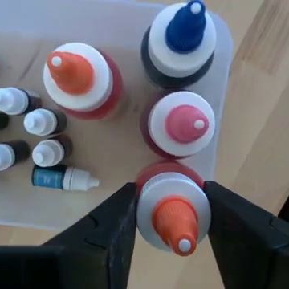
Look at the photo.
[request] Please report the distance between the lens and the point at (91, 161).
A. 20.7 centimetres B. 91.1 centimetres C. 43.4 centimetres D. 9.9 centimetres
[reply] A
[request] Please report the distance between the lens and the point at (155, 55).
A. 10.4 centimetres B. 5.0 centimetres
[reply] A
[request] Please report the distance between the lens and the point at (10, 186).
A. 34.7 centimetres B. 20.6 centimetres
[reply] B
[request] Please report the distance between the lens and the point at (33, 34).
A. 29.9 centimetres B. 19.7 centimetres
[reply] B
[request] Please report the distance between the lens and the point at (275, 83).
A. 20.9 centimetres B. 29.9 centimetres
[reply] A
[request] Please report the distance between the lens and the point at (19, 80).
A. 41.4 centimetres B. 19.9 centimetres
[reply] B
